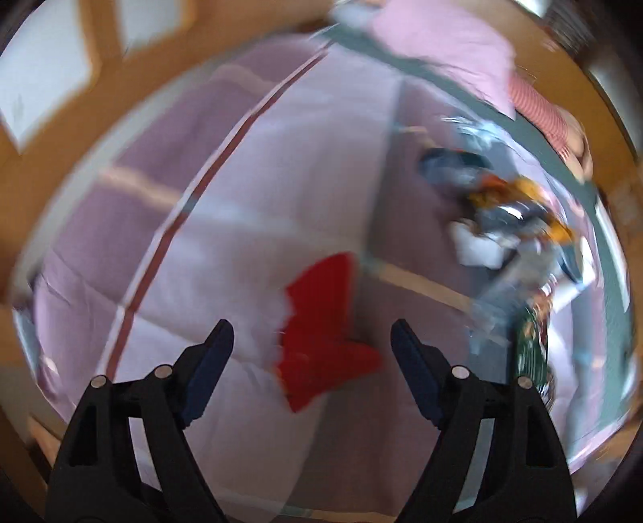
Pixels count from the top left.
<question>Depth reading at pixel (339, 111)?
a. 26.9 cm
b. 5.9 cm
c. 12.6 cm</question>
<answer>a. 26.9 cm</answer>
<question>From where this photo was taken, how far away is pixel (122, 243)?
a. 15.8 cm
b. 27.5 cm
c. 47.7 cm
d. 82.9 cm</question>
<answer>a. 15.8 cm</answer>
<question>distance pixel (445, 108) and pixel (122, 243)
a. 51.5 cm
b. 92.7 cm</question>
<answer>a. 51.5 cm</answer>
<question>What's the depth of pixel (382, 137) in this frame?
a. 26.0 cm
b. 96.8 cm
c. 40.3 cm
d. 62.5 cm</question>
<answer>a. 26.0 cm</answer>
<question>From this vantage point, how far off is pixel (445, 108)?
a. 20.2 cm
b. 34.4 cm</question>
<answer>b. 34.4 cm</answer>
